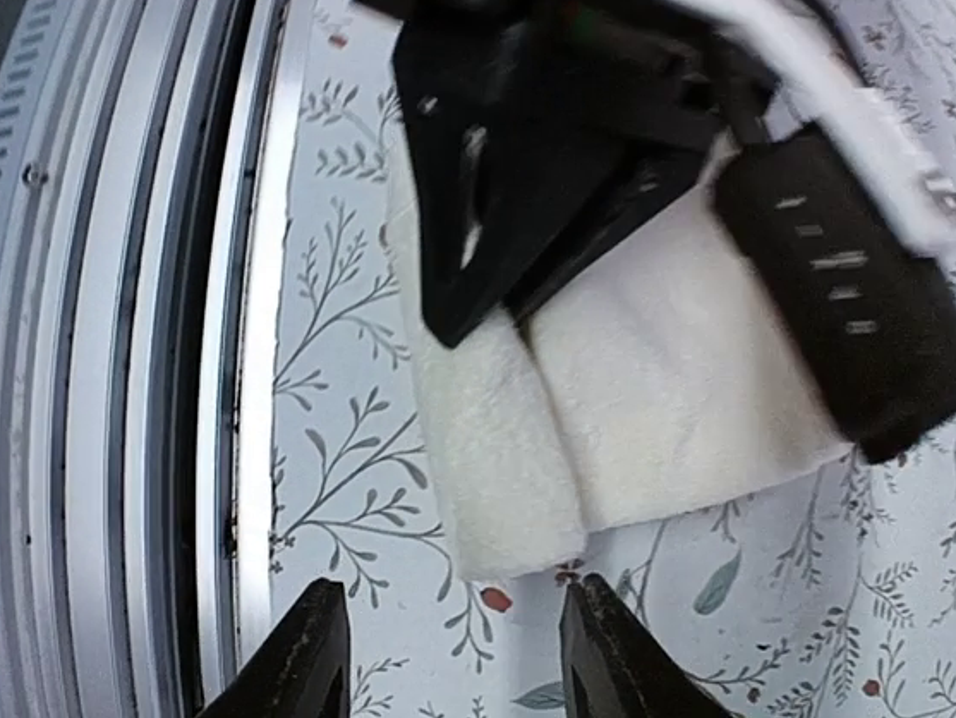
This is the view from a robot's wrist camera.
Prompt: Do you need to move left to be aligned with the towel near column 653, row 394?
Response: No.

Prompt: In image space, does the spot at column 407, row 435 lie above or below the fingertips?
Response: Above.

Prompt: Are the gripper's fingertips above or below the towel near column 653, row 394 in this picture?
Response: Below.

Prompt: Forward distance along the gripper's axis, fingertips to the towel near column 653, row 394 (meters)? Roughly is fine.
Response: 0.08 metres.

